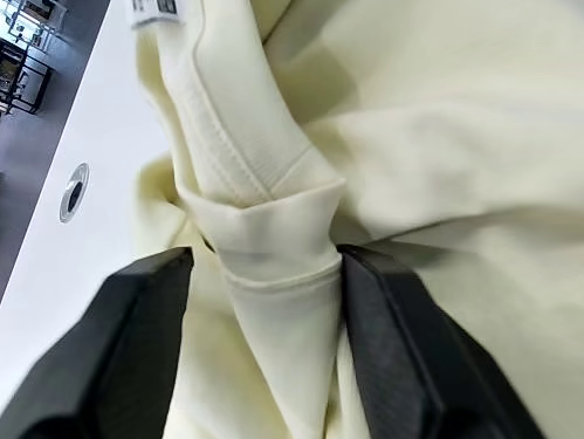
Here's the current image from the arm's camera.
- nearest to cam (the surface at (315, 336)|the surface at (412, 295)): The surface at (412, 295)
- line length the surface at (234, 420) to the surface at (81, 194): 33.7 cm
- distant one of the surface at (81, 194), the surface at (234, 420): The surface at (81, 194)
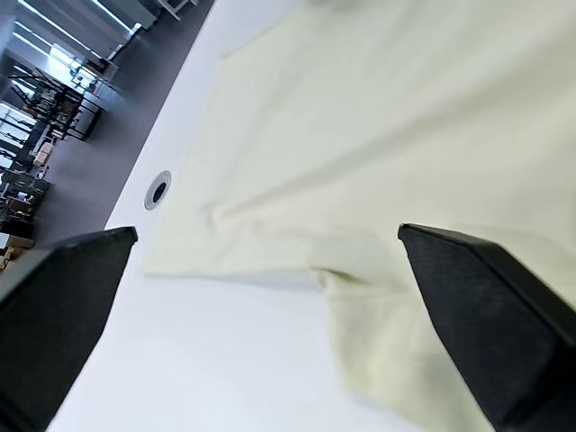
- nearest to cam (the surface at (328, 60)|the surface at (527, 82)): The surface at (527, 82)
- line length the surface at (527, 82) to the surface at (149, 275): 38.8 cm
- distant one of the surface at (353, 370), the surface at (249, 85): The surface at (249, 85)
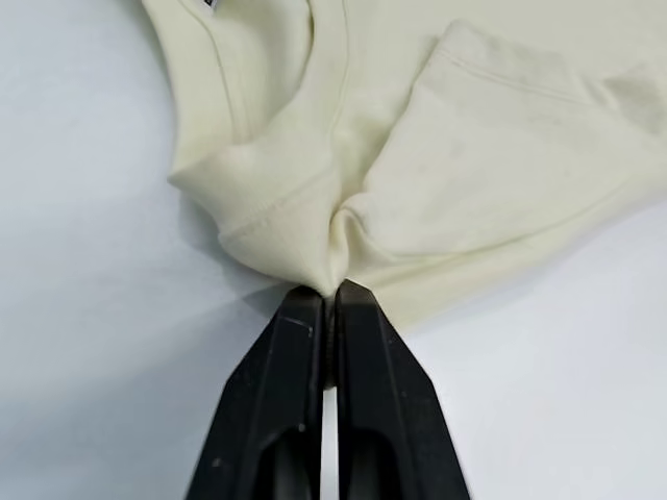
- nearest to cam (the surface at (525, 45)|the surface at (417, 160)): The surface at (417, 160)
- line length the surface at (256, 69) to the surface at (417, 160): 6.2 cm
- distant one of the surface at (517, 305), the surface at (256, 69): The surface at (517, 305)
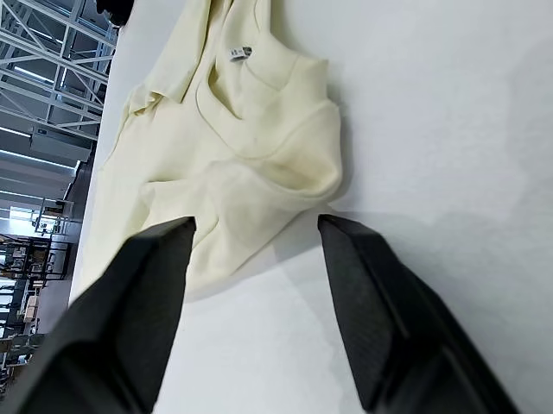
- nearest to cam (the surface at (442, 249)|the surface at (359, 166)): The surface at (442, 249)
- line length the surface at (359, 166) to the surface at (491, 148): 3.8 cm
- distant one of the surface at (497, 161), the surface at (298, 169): The surface at (298, 169)
